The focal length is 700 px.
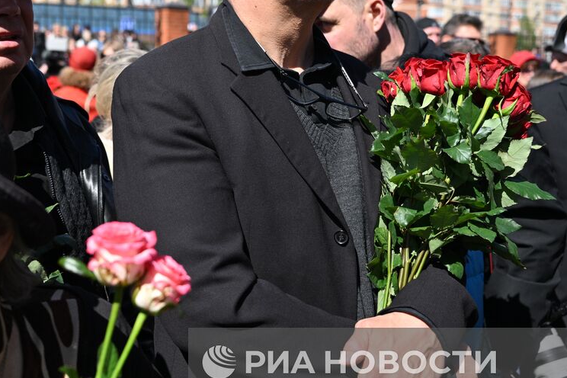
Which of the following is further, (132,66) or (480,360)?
(480,360)

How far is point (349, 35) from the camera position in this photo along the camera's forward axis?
4.18 meters

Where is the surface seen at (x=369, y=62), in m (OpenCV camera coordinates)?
(0.53, -0.79, 4.43)

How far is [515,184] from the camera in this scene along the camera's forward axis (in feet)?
7.09

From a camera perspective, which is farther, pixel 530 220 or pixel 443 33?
pixel 443 33

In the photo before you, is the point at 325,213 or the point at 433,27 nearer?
the point at 325,213

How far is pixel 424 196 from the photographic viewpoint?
2.06 metres

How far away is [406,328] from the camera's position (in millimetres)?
1838

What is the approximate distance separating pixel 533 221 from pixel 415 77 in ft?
5.58

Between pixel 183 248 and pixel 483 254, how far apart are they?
132 centimetres

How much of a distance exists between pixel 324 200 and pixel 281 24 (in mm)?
546

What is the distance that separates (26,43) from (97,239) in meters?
1.37

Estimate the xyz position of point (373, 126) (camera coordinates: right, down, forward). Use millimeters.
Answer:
(272, -194, 2213)

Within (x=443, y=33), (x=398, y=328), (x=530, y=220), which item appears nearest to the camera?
(x=398, y=328)

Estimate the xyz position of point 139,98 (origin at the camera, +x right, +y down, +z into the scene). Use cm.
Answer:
(-40, -25, 191)

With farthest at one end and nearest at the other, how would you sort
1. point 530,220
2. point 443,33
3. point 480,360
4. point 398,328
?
1. point 443,33
2. point 530,220
3. point 480,360
4. point 398,328

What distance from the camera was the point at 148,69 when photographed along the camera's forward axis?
6.43ft

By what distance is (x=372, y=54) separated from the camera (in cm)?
438

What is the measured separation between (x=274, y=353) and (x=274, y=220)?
1.12 ft

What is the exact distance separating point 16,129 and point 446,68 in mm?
1400

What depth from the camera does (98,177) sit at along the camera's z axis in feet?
7.86

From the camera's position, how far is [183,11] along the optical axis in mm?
22956

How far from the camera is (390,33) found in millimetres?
4617
